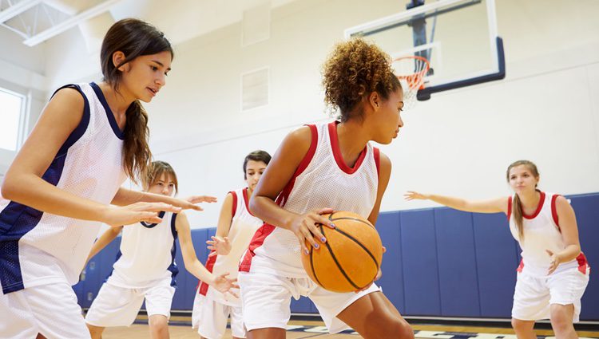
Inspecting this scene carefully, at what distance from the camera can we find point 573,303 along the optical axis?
339cm

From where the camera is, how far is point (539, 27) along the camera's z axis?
5859 mm

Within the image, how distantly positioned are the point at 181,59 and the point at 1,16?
3.41m

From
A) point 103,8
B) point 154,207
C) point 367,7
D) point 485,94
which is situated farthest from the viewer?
point 103,8

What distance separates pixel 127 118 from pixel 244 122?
21.2 ft

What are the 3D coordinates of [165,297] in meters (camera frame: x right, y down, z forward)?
(-1.01, 0.97, 3.43)

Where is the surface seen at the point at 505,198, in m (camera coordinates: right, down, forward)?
(1.92, 0.27, 4.24)

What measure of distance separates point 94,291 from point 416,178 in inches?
254

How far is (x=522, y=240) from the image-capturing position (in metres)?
3.98

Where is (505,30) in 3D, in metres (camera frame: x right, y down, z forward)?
(2.75, -1.86, 6.07)

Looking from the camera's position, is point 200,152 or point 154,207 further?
point 200,152

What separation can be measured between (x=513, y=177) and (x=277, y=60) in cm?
506

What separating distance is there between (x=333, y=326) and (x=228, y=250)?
1.15 meters

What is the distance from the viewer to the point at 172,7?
9.31m

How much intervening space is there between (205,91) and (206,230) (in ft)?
9.40

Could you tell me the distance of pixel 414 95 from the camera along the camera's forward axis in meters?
5.70

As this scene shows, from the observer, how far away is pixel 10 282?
1.42 m

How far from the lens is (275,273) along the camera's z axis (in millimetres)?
1832

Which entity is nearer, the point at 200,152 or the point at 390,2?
the point at 390,2

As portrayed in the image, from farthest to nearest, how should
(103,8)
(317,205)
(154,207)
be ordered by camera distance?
1. (103,8)
2. (317,205)
3. (154,207)

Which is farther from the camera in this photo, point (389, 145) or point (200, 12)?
point (200, 12)

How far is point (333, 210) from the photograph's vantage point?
5.48 feet

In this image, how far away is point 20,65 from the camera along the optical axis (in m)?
10.6
